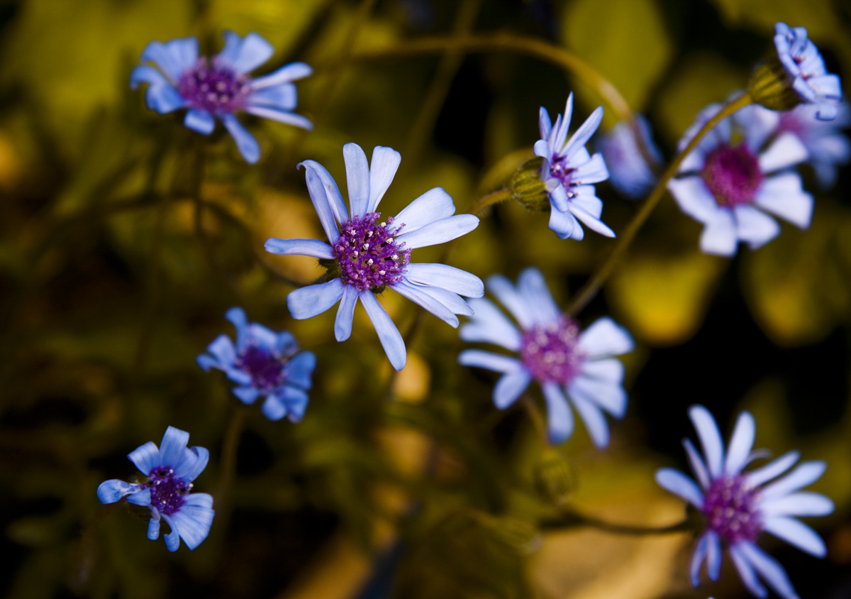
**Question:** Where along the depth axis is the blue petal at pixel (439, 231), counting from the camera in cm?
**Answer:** 12.8

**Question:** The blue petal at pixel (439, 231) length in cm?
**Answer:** 1.1

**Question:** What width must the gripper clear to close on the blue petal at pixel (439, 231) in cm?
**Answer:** 0.3

